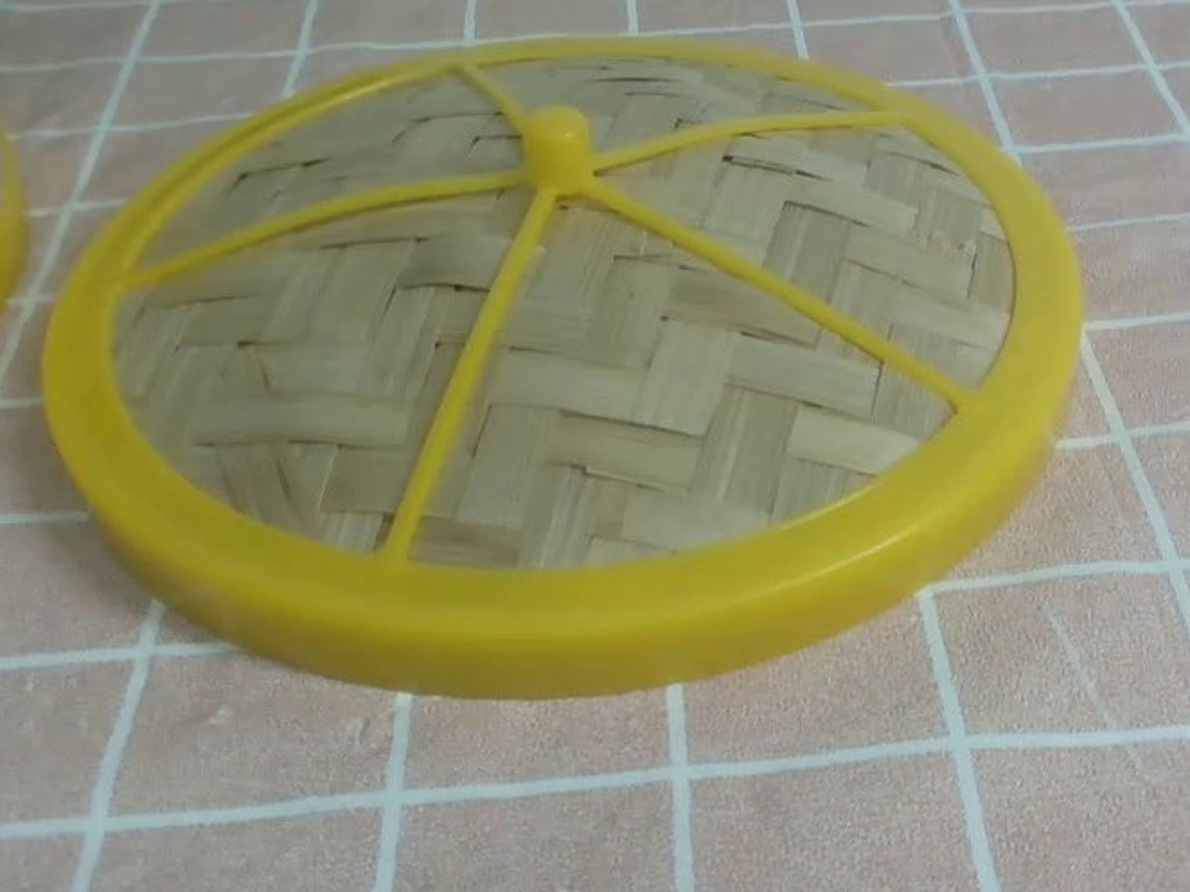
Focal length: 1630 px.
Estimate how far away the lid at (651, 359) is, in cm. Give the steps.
Real size ≈ 21.0 cm
Edges: (49, 406), (1080, 326)
Size in pixels = √((1080 − 49)² + (406 − 326)²) = 1034 px
Depth = focal length × real size / size in pixels = 1630 × 21.0 / 1034 = 33.1 cm
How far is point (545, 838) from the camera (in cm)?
26.7
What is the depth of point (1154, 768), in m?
0.28
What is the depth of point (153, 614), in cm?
30.8
